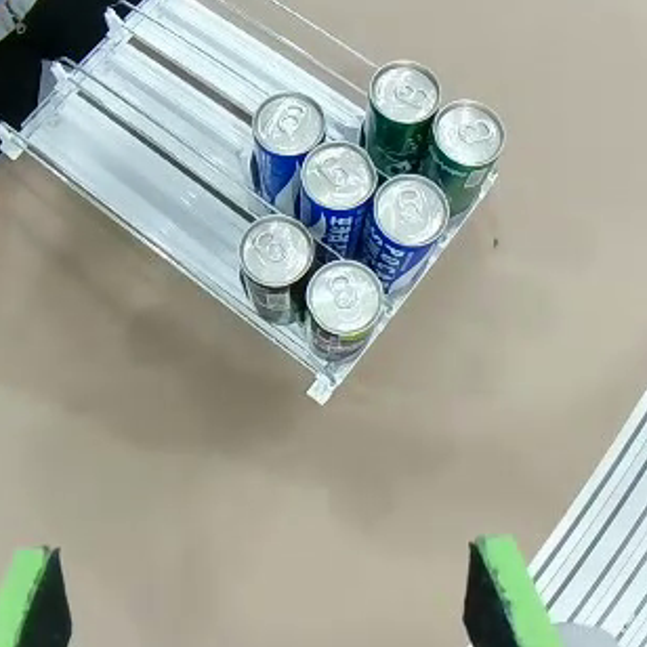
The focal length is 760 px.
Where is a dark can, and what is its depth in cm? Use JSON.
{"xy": [402, 95], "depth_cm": 51.7}
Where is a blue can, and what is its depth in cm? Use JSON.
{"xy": [412, 211], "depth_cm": 49.6}
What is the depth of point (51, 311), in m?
0.636
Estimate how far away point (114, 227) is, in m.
0.650
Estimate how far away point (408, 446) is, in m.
0.603
